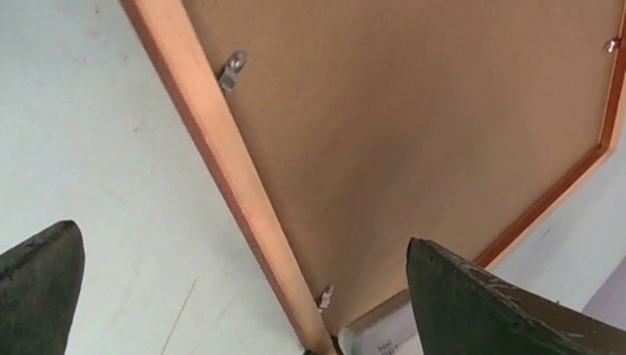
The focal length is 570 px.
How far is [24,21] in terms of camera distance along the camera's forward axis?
17.0 cm

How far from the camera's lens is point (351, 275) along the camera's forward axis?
361 millimetres

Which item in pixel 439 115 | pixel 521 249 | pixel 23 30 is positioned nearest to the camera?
pixel 23 30

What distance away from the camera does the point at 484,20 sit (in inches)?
12.64

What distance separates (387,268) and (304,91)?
0.18 meters

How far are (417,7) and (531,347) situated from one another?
0.22 meters

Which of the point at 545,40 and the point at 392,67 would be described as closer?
the point at 392,67

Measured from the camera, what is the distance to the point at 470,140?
37.6 cm

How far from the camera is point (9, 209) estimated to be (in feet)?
0.65

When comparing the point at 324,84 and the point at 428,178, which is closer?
the point at 324,84

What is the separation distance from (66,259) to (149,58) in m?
0.09

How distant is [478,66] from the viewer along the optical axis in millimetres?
338

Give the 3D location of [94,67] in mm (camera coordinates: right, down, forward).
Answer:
(-78, -39, 193)

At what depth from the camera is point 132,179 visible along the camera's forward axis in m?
0.23

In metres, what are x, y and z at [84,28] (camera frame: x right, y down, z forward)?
(-0.078, -0.051, 0.184)

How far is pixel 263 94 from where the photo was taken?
0.24 m

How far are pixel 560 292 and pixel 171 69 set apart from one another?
0.65 metres

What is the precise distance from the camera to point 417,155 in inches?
13.52

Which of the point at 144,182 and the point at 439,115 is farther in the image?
the point at 439,115

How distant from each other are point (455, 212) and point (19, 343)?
0.35 metres

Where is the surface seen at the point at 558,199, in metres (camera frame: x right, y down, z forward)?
(0.209, 0.019, 0.513)

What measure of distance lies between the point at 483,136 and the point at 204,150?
22.1 cm

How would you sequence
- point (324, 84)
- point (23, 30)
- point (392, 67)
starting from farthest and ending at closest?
1. point (392, 67)
2. point (324, 84)
3. point (23, 30)
